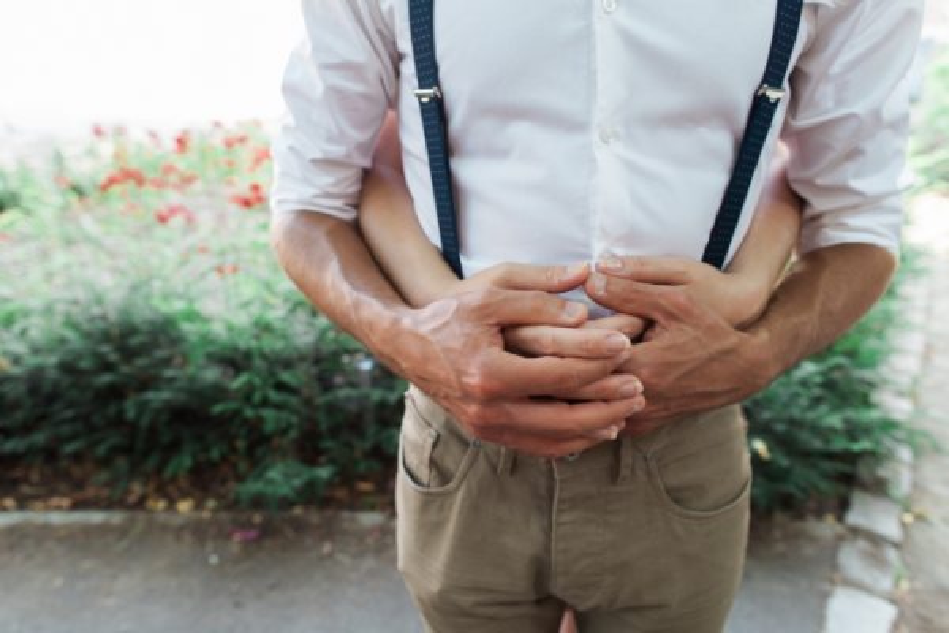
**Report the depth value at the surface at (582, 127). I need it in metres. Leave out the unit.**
1.2

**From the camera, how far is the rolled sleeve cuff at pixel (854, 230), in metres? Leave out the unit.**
1.3

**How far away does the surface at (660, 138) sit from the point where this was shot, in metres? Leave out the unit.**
1.2

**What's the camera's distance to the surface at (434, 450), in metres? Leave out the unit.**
1.3

